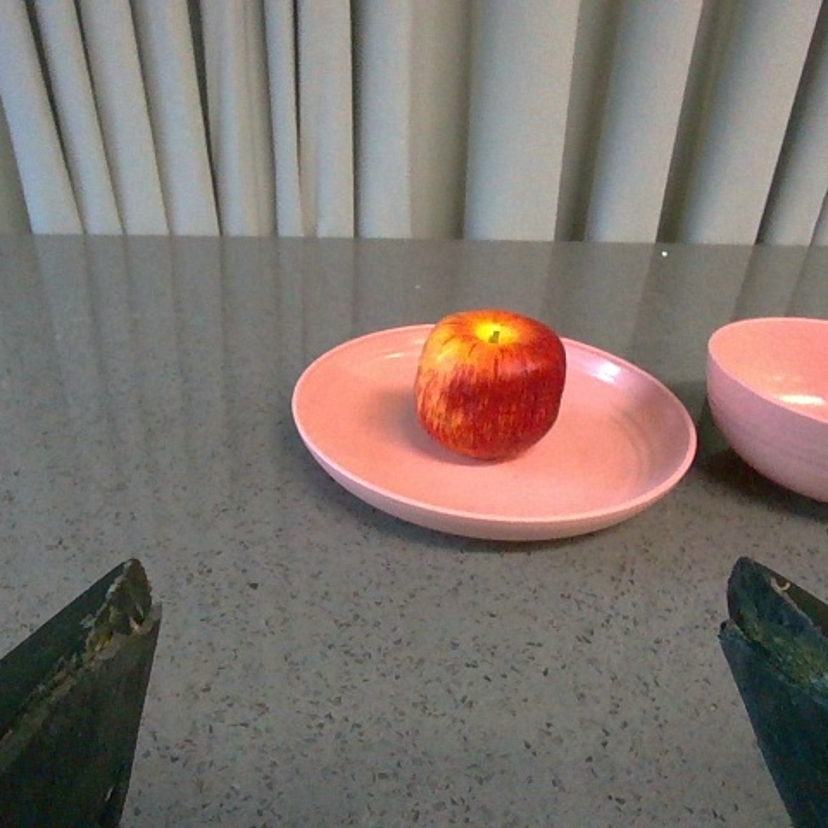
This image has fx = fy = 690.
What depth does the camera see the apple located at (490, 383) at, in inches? ~11.8 inches
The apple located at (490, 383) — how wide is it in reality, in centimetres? ~6.6 centimetres
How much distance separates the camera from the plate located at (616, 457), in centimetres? ~33.7 centimetres
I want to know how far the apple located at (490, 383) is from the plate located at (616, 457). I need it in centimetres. ~8.6 centimetres
